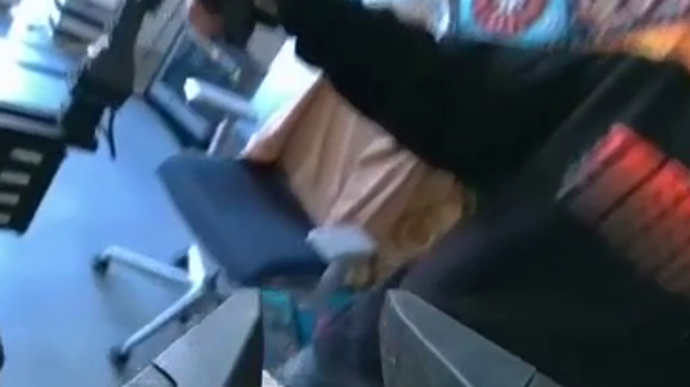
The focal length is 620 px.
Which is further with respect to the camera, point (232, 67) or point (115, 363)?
point (232, 67)

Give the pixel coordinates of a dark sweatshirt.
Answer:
(628, 194)

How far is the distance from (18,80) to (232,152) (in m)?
1.212

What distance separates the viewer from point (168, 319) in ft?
7.630

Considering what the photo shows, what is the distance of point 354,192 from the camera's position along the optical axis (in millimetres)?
2130

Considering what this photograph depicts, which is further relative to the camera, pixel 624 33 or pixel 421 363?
pixel 624 33

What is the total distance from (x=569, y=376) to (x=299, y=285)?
1629mm

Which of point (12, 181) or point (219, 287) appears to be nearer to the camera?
point (12, 181)

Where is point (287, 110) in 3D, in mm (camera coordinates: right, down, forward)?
(-214, -300, 2253)

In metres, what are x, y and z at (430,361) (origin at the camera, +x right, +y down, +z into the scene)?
(0.011, 0.022, 0.084)

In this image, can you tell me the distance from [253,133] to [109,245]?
0.840m

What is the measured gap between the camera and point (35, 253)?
2.255m

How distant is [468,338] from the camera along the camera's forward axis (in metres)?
0.089

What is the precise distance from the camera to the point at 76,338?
2073mm

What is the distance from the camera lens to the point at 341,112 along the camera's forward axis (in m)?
2.230

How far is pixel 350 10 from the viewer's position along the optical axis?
660mm

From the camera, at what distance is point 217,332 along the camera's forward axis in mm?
86

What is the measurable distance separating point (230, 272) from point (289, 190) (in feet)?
1.825

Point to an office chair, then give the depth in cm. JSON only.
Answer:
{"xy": [230, 230], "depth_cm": 189.9}
